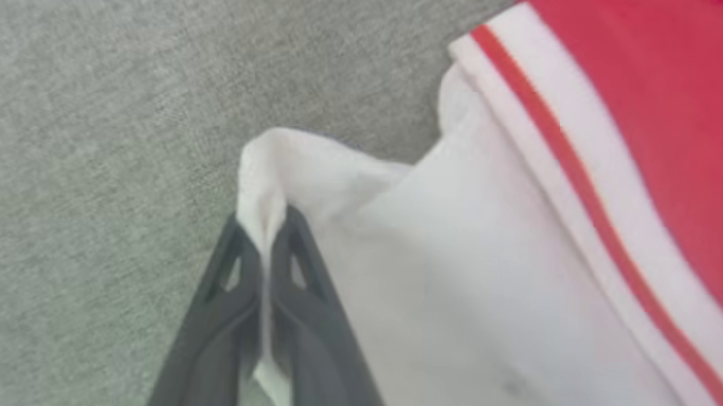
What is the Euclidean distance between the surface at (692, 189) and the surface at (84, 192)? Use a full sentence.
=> The direct distance between the surface at (692, 189) and the surface at (84, 192) works out to 5.3 inches.
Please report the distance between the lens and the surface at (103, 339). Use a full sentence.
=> The estimated depth of the surface at (103, 339) from the camera is 4.8 inches.
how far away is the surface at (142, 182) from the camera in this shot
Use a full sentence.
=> As far as I can tell, the surface at (142, 182) is 4.7 inches from the camera.
